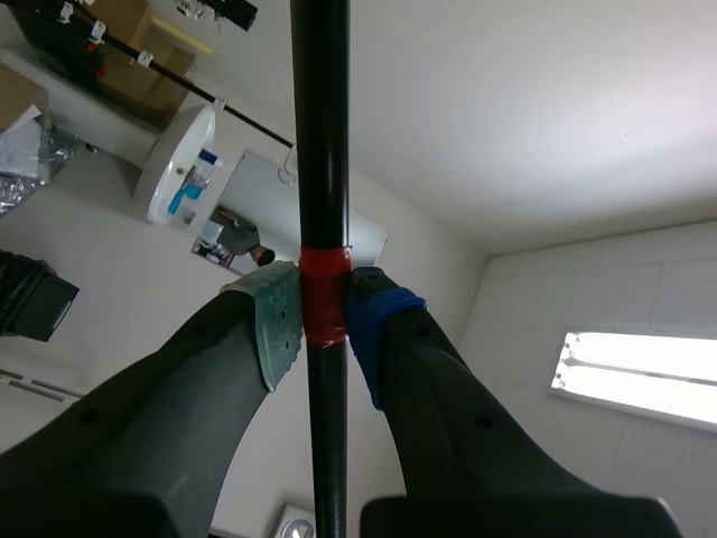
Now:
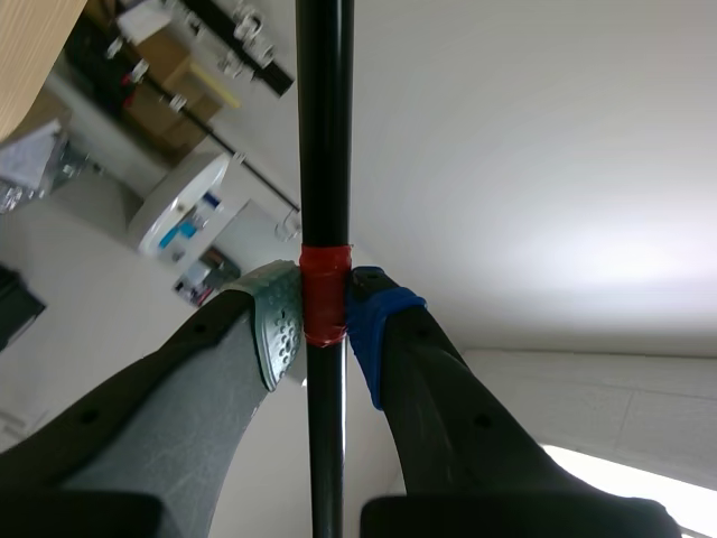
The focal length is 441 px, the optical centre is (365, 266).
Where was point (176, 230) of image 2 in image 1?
[181, 193]
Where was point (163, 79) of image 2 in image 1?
[128, 39]
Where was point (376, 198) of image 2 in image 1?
[371, 121]
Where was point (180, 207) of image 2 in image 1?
[179, 170]
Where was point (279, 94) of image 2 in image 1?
[246, 28]
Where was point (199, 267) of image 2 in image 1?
[212, 226]
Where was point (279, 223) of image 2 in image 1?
[280, 167]
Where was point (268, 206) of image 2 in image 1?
[265, 153]
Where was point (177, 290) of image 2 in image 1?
[201, 254]
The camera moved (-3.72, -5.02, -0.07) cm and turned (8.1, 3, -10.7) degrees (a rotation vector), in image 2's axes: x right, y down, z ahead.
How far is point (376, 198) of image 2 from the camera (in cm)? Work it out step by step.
Same point in image 1: (371, 121)
Lens distortion: small
Without the rotation = (371, 121) rotated by (-8.1, -3, 10.7) degrees = (368, 189)
Parallax in y = 189 − 198 = -9 px, too small to triangulate
Estimated depth ≈ 207.7 cm
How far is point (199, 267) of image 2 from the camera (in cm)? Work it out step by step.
Same point in image 1: (212, 226)
Lens distortion: small
Without the rotation = (212, 226) rotated by (-8.1, -3, 10.7) degrees = (191, 258)
Parallax in y = 258 − 267 = -9 px, too small to triangulate
Estimated depth ≈ 222.9 cm
